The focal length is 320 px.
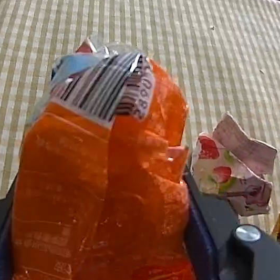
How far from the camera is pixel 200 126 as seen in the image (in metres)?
0.259

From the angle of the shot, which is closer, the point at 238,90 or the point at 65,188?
the point at 65,188

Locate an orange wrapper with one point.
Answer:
(107, 193)

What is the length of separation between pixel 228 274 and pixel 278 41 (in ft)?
1.086

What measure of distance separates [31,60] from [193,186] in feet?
0.630

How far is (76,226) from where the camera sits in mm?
88

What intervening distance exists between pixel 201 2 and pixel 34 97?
0.216 meters

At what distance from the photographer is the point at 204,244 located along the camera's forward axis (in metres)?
0.085

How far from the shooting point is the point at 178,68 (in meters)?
0.279

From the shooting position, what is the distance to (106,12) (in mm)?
288

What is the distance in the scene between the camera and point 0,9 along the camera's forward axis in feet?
0.851

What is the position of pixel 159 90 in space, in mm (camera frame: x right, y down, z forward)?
(6, -15, 98)

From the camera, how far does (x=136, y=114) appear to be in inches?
3.61

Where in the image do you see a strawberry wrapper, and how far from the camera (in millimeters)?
(233, 171), 206 millimeters

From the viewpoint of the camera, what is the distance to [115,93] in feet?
0.301

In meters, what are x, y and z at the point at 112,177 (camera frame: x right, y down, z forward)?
(-0.008, 0.011, 0.091)

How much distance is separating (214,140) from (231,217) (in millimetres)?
128

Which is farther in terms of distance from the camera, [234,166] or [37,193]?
[234,166]

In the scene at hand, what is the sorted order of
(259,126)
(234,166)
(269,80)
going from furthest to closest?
1. (269,80)
2. (259,126)
3. (234,166)

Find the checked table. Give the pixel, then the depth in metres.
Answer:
(238,56), 0.306 metres
